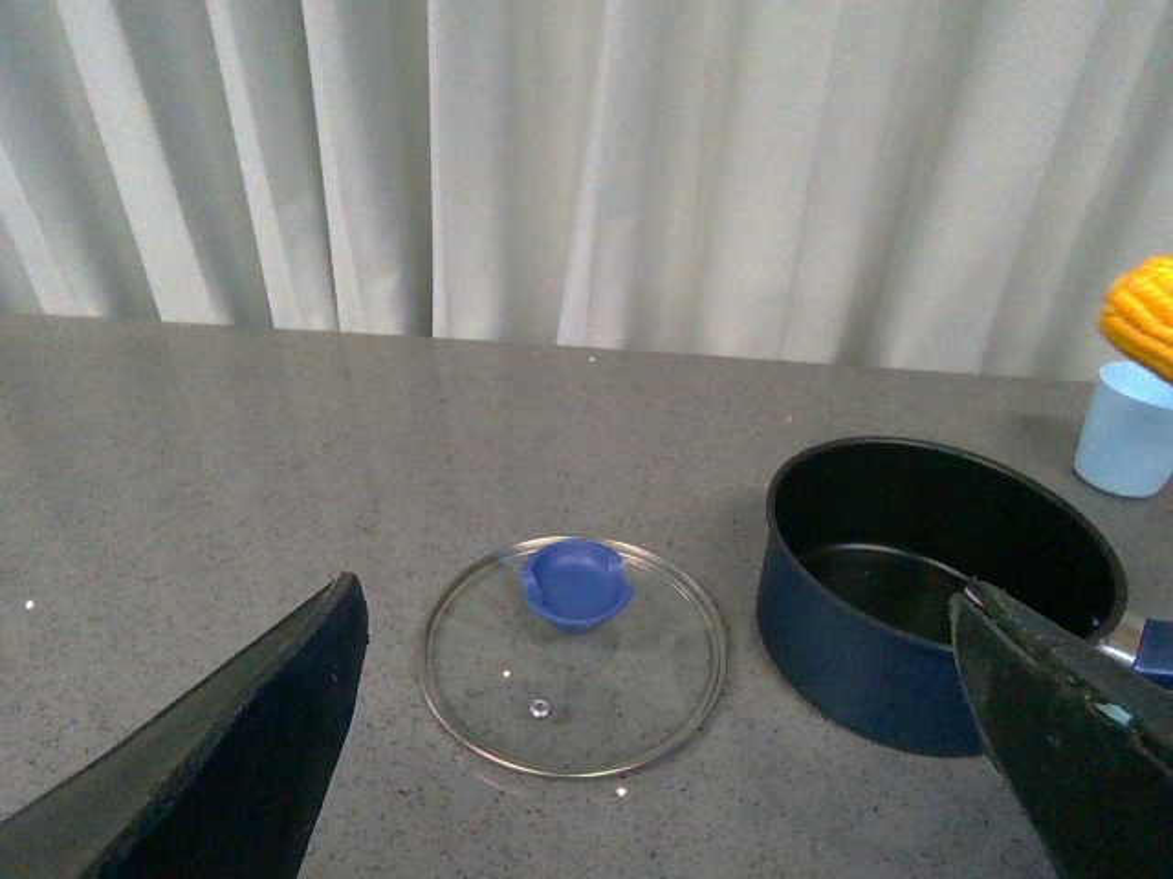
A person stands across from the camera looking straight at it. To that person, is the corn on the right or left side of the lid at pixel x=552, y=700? left
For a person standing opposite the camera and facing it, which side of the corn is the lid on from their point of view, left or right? right
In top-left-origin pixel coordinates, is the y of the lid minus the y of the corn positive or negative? positive
